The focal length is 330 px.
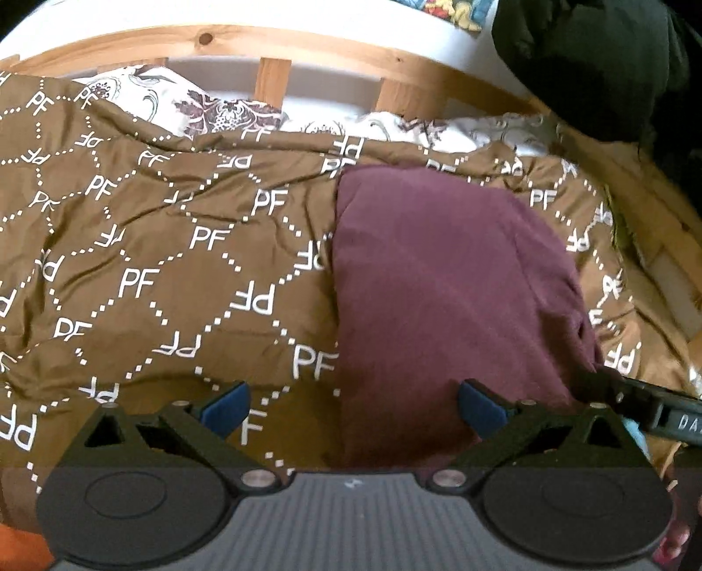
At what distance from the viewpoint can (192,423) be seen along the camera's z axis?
80 mm

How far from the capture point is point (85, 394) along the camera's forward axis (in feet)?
0.48

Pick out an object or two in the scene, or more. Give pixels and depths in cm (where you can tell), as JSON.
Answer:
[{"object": "light wooden bed rail", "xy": [272, 48], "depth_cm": 33.8}, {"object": "folded maroon cloth garment", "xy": [443, 281]}]

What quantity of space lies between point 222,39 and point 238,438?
18.78 inches

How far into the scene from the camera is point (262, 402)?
199 mm

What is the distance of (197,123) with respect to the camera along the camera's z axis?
1.113 ft

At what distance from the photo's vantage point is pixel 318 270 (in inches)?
10.74

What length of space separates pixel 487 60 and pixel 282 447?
67.2 cm

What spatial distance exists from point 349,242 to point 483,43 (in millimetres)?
523

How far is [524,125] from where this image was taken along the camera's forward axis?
38.5cm

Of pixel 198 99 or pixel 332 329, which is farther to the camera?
pixel 198 99

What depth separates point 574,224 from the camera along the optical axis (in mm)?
308

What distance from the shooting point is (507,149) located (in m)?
0.37

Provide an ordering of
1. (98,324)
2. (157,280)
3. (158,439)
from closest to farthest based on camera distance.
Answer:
(158,439) < (98,324) < (157,280)

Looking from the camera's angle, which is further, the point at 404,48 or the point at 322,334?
the point at 404,48

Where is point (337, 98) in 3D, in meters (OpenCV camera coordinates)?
(-0.027, -0.327, 0.442)

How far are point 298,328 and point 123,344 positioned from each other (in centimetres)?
13.2

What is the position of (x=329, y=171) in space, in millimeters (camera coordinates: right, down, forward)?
(-24, -128, 296)
